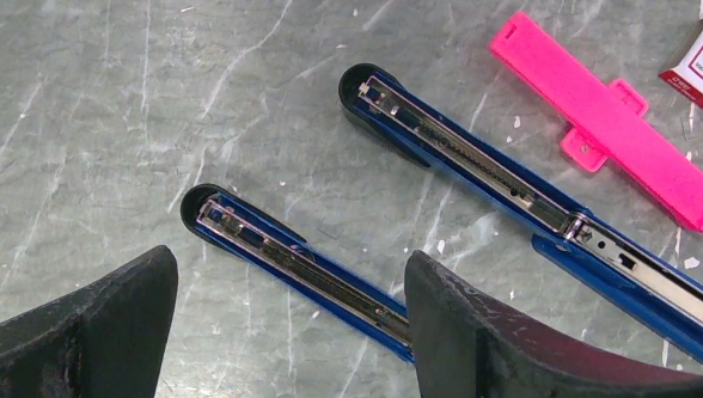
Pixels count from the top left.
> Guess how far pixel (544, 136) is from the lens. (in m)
0.301 m
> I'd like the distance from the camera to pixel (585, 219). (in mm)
276 mm
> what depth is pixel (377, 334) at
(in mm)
285 mm
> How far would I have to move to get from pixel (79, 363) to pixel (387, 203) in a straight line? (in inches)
8.7 in
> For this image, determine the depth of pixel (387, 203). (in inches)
11.6 in
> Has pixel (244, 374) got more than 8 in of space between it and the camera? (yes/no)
Yes
